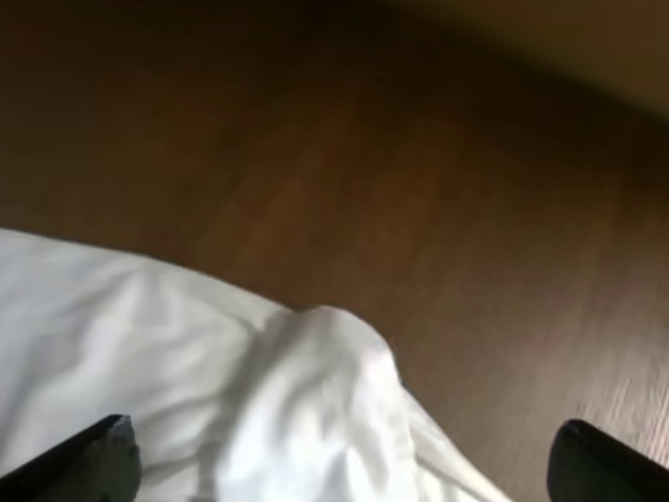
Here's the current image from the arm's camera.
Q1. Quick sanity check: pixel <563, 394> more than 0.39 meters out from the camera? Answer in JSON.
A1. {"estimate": false}

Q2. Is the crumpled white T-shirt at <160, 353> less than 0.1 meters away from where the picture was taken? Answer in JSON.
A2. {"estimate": false}

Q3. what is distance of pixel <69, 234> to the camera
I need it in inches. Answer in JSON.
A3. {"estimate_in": 10.6}

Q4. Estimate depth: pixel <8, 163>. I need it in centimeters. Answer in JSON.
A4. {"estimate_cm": 28.0}

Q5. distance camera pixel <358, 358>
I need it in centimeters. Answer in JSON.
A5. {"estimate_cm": 23.2}

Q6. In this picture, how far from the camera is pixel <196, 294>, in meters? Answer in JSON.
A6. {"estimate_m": 0.257}

